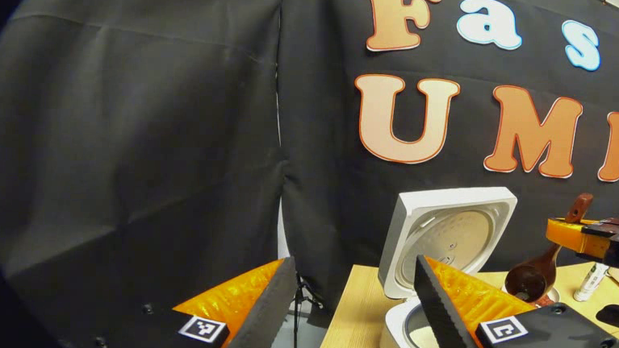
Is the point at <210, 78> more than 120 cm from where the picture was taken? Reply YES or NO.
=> NO
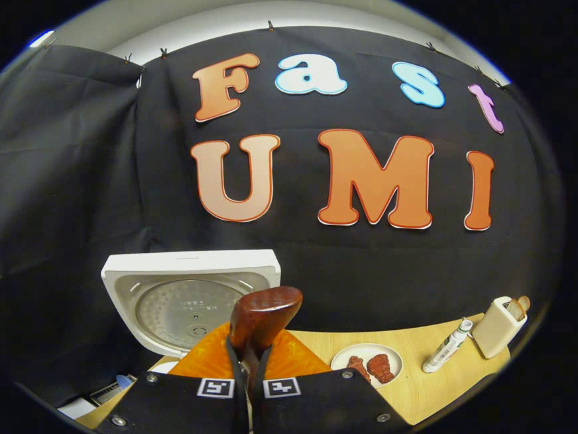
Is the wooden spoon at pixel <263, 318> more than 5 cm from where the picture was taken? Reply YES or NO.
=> YES
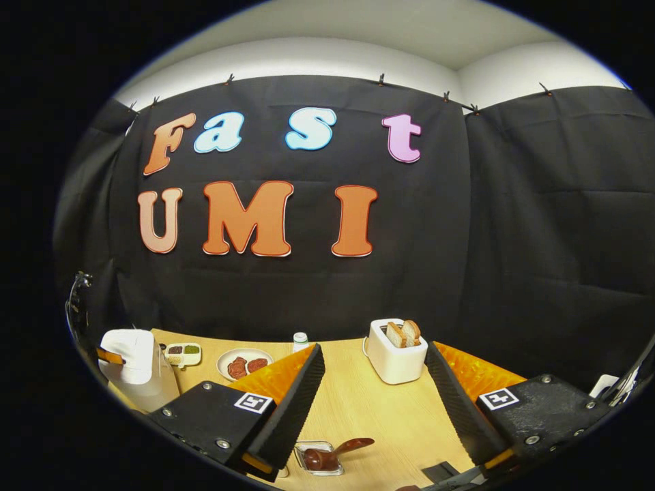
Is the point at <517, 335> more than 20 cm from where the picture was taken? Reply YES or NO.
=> YES
